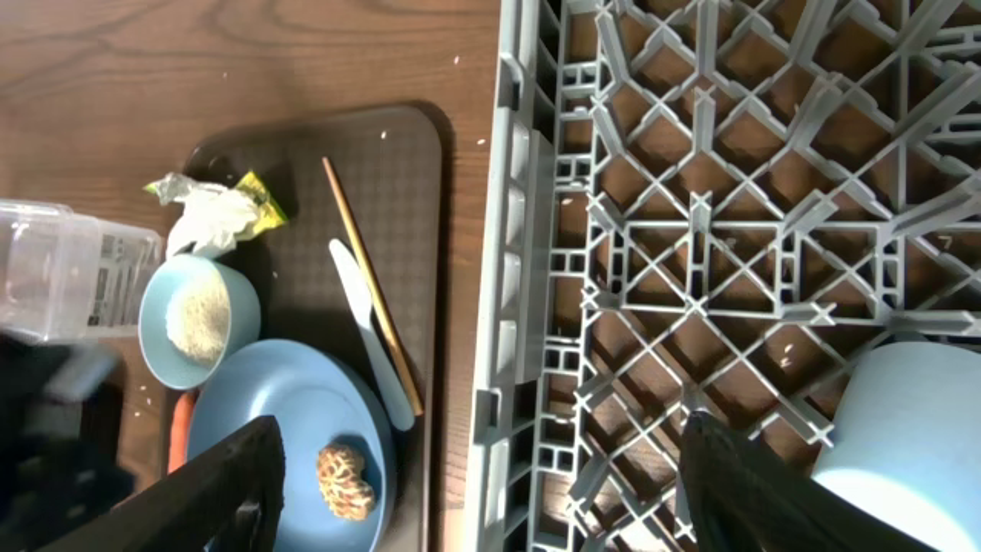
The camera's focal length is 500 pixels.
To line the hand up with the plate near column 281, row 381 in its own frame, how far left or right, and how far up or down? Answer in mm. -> left 179 mm, down 191 mm
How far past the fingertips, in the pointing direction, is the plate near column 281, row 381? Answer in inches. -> approximately 10.9 in
